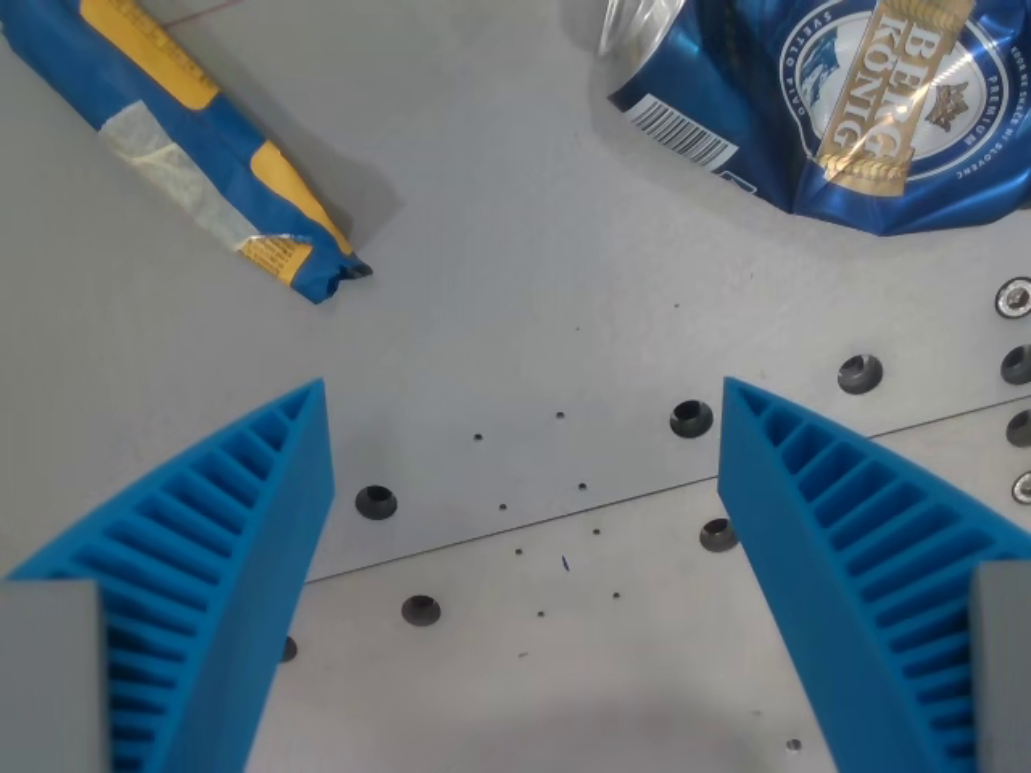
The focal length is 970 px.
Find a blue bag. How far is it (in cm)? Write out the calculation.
Pixel: (211, 145)
Opposite edges: (144, 177), (226, 97)
Size in the image = √((226 − 144)² + (177 − 97)²) = 115 px
Physical size ≈ 4.0 cm
Depth = focal length × physical size / size in the image = 970 × 4.0 / 115 = 33.7 cm
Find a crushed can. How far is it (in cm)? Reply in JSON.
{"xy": [854, 105], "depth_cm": 32.6}
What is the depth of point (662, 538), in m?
0.435
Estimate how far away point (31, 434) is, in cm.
40.8
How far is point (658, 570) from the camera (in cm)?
44.2
